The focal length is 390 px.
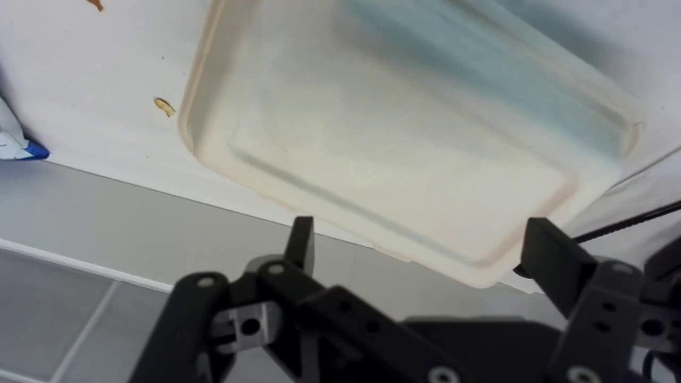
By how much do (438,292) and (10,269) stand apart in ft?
1.435

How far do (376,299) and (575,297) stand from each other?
31.6 centimetres

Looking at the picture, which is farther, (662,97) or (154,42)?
(154,42)

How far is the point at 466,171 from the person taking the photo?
20.1cm

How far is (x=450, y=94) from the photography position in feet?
0.592

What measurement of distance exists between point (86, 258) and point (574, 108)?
43.1 cm

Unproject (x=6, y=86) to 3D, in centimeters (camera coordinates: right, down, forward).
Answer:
(-31.1, -9.9, 36.1)

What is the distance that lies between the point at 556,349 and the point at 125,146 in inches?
16.44

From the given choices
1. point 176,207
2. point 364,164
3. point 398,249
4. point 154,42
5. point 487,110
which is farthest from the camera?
point 176,207

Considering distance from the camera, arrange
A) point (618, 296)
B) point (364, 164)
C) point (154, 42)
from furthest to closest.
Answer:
point (154, 42)
point (364, 164)
point (618, 296)

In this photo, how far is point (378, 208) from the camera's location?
22.2cm

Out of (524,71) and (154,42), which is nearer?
(524,71)

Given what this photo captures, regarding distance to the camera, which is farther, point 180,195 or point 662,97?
point 180,195

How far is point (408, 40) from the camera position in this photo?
0.171m

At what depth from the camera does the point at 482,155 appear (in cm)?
19.4

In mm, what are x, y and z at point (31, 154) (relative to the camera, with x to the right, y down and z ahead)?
(-331, -41, 416)

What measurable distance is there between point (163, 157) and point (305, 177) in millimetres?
242

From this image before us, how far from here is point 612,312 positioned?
0.291 ft

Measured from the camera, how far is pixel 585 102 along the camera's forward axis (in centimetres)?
19.6

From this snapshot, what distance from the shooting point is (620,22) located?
8.40 inches

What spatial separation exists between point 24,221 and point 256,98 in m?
0.360

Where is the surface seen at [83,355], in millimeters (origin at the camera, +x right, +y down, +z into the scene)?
(-230, 143, 346)

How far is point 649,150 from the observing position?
0.887ft
